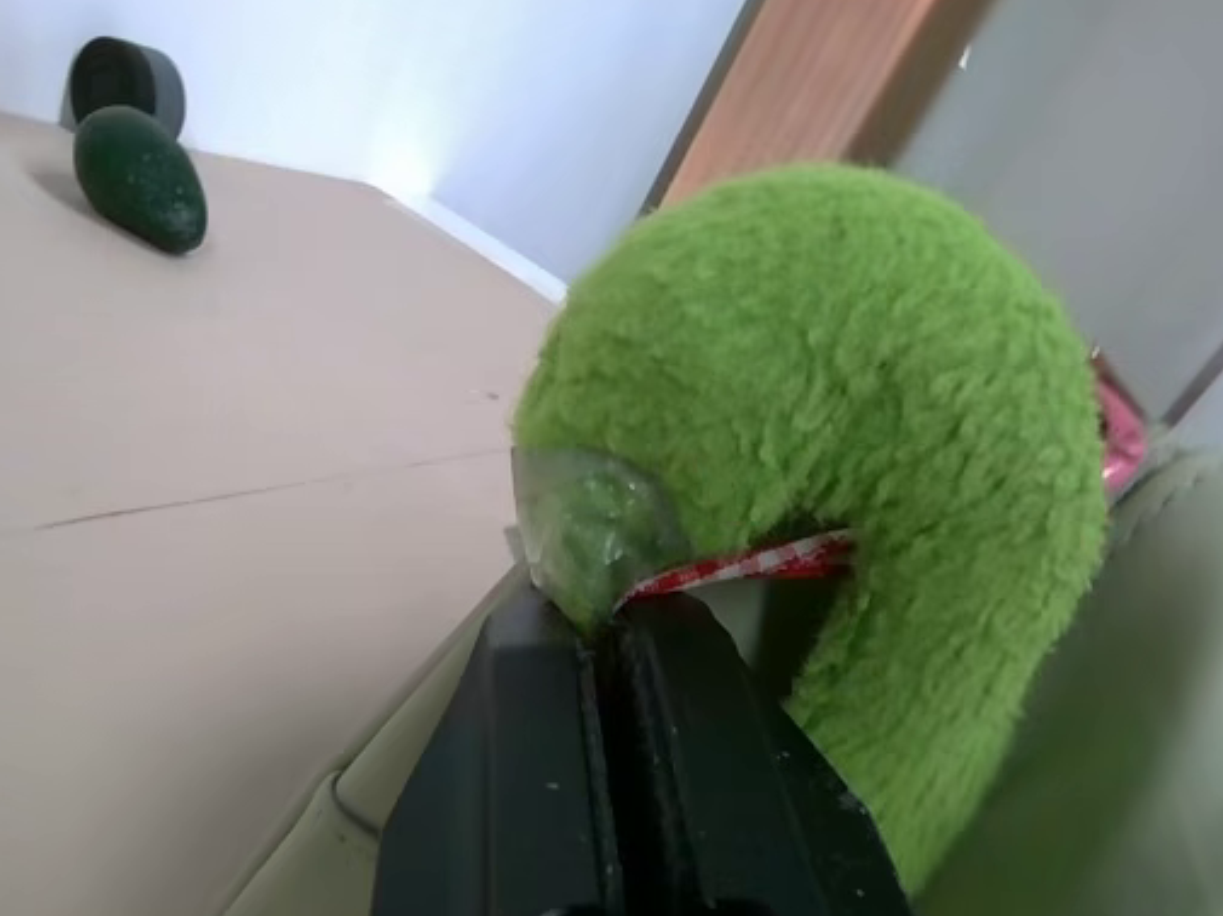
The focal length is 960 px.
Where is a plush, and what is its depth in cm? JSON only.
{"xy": [814, 342], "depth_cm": 8.3}
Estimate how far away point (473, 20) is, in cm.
83.9
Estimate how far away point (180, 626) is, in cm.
25.9
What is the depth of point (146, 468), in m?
0.317
